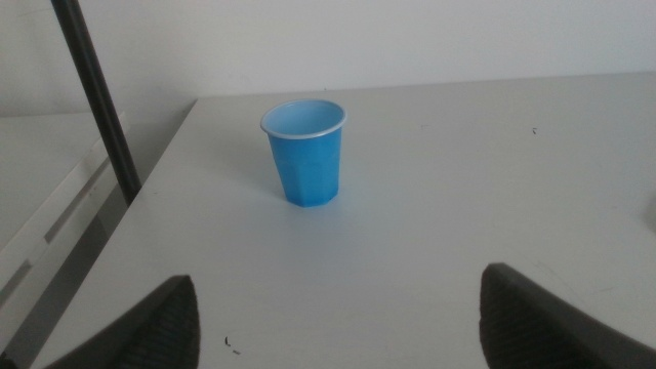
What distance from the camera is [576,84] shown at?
2.003ft

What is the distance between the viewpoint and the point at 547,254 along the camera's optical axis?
1.135 ft

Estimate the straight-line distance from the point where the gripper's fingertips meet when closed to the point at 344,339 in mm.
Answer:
188

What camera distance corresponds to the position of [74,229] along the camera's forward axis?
0.508 metres

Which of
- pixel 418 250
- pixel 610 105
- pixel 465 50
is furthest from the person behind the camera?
pixel 465 50

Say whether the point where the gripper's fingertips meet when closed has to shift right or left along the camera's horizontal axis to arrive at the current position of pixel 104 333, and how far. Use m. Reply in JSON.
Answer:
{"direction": "left", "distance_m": 0.046}

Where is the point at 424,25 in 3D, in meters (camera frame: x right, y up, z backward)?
(0.118, 0.208, -0.598)

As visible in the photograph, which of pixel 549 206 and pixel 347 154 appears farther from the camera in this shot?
pixel 347 154

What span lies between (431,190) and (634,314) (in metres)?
0.185

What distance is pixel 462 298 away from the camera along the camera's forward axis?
0.315 m

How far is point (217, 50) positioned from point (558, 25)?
0.444m

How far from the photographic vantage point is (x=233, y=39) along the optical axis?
2.011 feet

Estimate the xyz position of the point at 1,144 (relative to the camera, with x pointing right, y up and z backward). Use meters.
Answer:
(-0.414, 0.054, -0.580)

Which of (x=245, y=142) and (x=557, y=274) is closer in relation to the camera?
(x=557, y=274)

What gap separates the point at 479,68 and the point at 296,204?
355 mm

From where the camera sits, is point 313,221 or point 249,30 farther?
point 249,30

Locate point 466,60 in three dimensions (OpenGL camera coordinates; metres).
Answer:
(0.179, 0.169, -0.624)

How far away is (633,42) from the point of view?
0.607 m

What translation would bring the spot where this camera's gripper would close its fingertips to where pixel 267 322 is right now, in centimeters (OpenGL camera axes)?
(-4.8, -6.2, -19.2)

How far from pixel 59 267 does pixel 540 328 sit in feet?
1.662

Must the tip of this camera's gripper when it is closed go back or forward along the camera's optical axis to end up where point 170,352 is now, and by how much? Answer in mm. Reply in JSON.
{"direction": "back", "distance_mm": 21}

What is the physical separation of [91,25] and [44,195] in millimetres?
258

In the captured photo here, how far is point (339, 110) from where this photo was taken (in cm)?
39.7

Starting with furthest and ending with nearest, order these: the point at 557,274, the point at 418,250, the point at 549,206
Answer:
the point at 549,206 > the point at 418,250 > the point at 557,274

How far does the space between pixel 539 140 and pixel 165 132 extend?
1.666 feet

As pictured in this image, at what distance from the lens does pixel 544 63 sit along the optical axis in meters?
0.625

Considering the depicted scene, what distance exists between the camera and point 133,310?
0.096 metres
